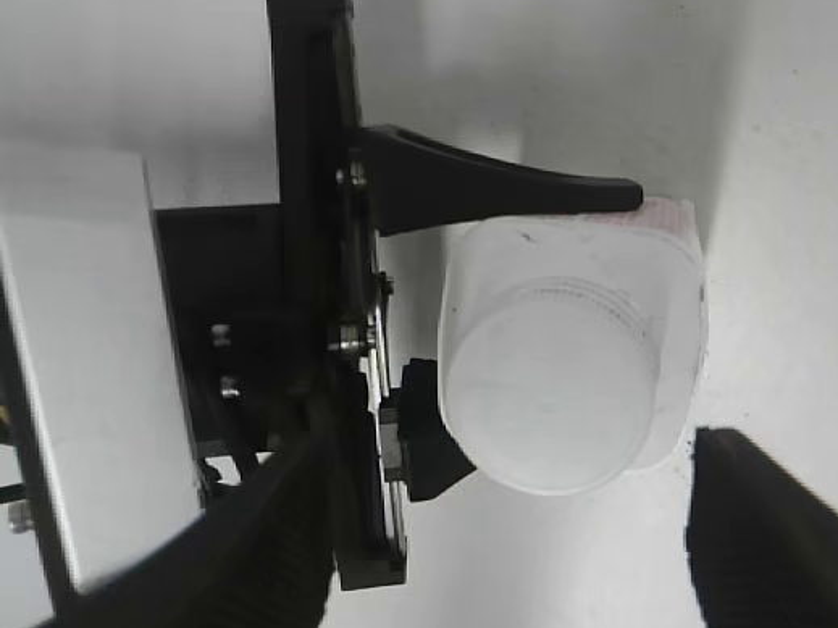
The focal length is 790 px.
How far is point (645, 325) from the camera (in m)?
0.152
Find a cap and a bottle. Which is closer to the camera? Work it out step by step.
Cap: pixel (549, 378), depth: about 14.2 cm
Bottle: pixel (677, 312), depth: about 16.2 cm
Compare the depths: 14.2 < 16.2
Answer: cap
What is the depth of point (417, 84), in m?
0.260
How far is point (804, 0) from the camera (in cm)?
23.0
